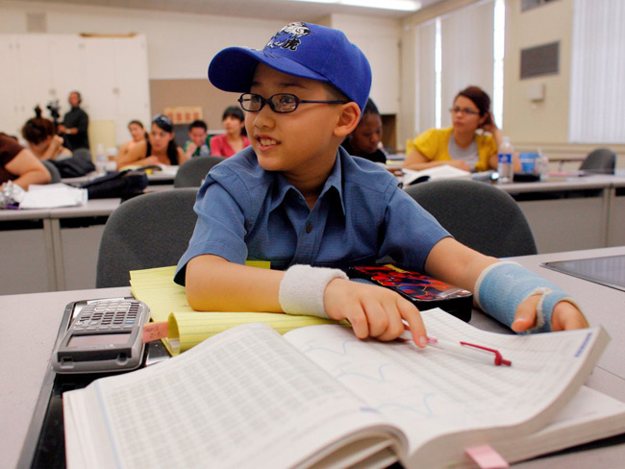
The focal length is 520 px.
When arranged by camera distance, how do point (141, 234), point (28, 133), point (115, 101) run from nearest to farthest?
point (141, 234)
point (28, 133)
point (115, 101)

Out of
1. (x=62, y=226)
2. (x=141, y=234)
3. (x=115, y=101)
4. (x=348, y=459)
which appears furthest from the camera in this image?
(x=115, y=101)

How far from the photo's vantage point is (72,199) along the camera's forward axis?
7.59ft

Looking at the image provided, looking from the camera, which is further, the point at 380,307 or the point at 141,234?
the point at 141,234

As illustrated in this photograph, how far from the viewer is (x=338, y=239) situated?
3.31 ft

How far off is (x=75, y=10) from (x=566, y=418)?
8.88 metres

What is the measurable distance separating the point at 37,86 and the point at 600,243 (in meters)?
7.58

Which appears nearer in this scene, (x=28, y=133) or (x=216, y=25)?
(x=28, y=133)

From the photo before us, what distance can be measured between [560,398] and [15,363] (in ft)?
2.03

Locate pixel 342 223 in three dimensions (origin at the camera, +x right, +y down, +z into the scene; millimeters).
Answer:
(59, -22, 1015)

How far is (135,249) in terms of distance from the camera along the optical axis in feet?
4.07

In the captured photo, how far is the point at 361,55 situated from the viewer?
0.95m

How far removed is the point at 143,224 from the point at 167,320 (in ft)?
2.10

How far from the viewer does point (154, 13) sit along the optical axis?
8.11 m

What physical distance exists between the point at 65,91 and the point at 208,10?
2507 millimetres

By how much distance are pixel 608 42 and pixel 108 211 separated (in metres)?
5.33

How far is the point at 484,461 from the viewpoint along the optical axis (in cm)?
38

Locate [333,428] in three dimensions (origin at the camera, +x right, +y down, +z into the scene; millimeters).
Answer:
(15, 140, 373)

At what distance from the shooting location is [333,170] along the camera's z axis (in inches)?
40.2

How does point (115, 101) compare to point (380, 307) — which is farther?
point (115, 101)

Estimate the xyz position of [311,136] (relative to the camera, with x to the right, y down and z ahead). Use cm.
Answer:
(0, -17, 92)

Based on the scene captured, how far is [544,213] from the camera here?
2689mm

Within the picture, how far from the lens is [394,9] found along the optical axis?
811 cm
